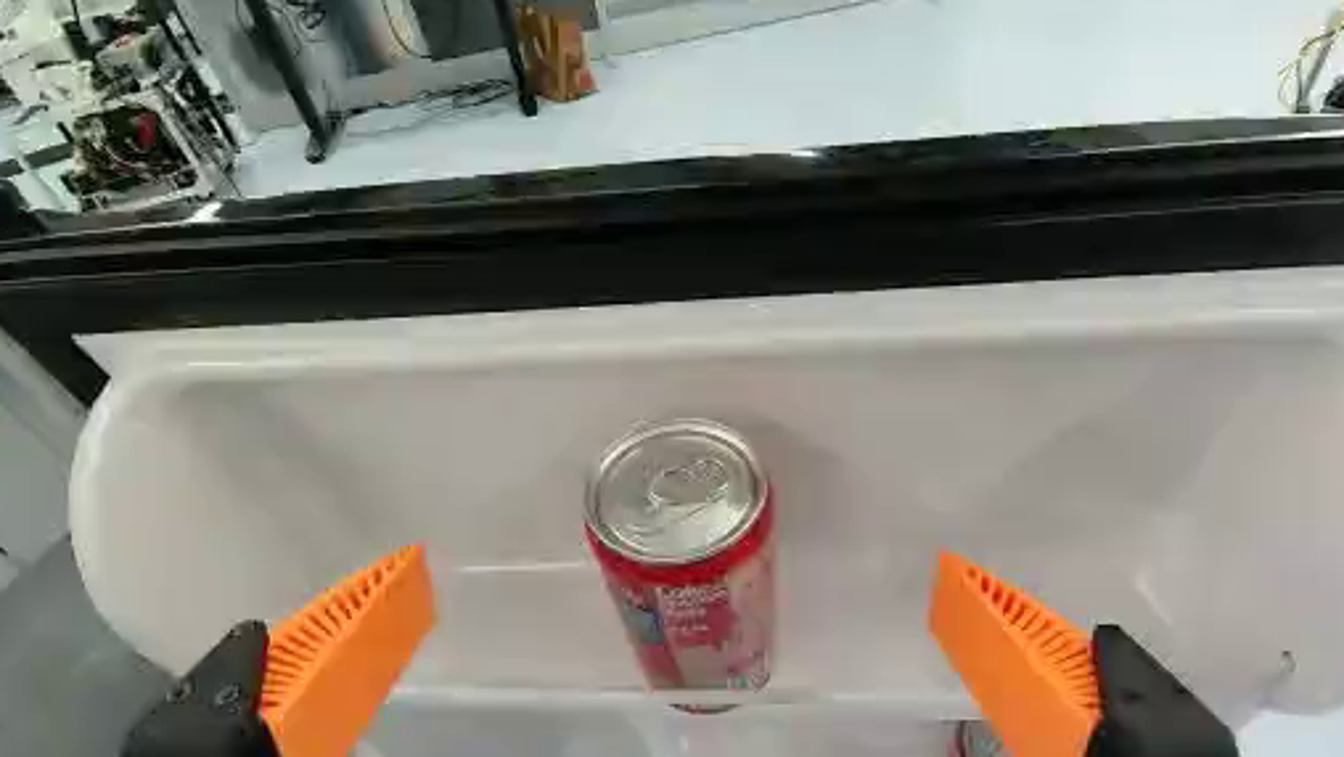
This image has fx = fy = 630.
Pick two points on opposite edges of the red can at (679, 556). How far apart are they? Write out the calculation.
Physical size ≈ 8.9 cm
Edge pixels: (679, 424), (679, 689)
Size in pixels = 689 − 424 = 265 px
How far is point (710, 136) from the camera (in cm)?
223.9
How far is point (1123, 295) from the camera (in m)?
0.164
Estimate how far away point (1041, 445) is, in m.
0.215
